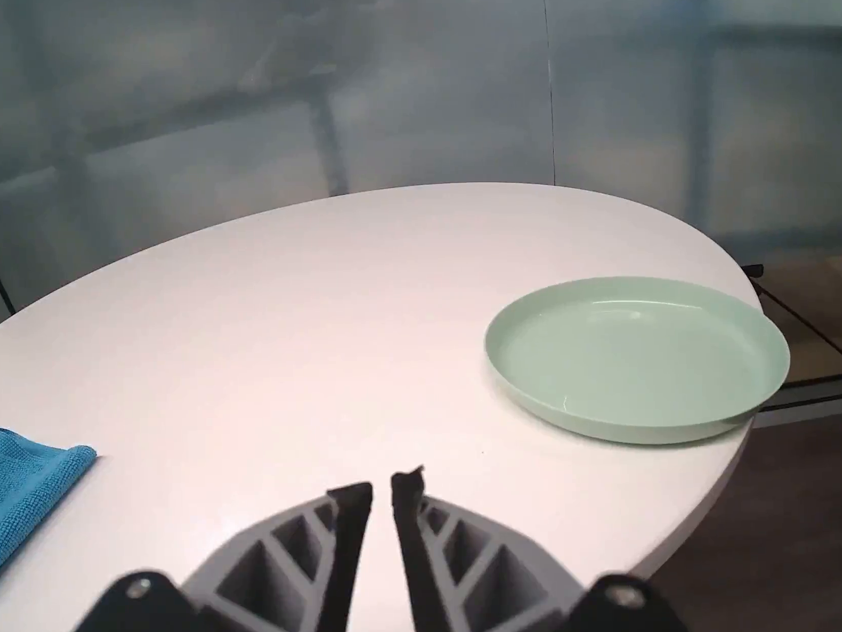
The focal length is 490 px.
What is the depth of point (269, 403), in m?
0.349
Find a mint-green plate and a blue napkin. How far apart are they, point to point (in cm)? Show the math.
Mint-green plate: pixel (626, 360), depth ≈ 31.5 cm
Blue napkin: pixel (12, 479), depth ≈ 30.5 cm
Difference in the image plane ≈ 41.8 cm
Depth difference = 31.5 − 30.5 = 1.0 cm
Distance = √(difference in the image plane² + depth difference²) = √(41.8² + 1.0²) = 41.8 cm
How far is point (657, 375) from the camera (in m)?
0.294
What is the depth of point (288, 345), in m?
0.423
